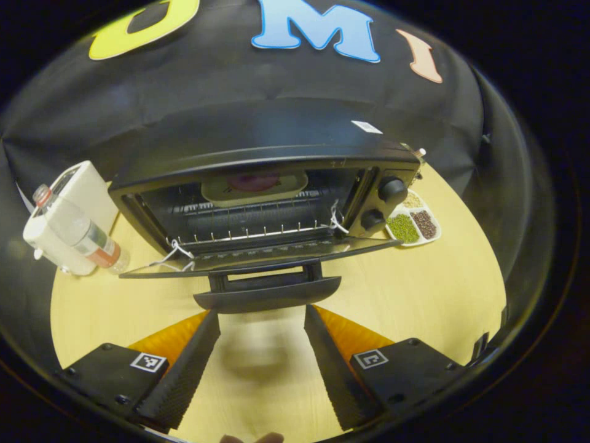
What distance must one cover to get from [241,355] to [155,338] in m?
0.170

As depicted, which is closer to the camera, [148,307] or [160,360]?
[160,360]

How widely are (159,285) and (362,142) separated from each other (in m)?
0.359

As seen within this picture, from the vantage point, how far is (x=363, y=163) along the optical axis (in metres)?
0.162

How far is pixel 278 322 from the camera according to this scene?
233mm

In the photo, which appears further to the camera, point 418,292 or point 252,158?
point 418,292

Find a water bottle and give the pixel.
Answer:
[75,231]

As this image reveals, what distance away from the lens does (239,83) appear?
0.357 metres

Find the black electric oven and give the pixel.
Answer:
(257, 154)

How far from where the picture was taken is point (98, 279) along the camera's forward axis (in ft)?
0.734

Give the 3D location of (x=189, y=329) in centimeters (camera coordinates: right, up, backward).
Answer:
(-6.5, -8.1, -9.7)

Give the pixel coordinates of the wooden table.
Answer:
(429, 295)

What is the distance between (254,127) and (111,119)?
48.8cm

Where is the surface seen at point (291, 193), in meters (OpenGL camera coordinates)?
(-0.005, 0.045, -0.274)

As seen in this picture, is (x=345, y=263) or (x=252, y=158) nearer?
(x=252, y=158)

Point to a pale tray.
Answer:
(223, 195)

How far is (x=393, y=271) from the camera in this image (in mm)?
294

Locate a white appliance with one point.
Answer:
[72, 191]

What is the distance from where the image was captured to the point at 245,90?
0.381 m

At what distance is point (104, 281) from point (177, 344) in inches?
13.22

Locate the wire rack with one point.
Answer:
(244,231)

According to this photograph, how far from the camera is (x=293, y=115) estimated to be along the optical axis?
8.46 inches

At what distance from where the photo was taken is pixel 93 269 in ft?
0.757
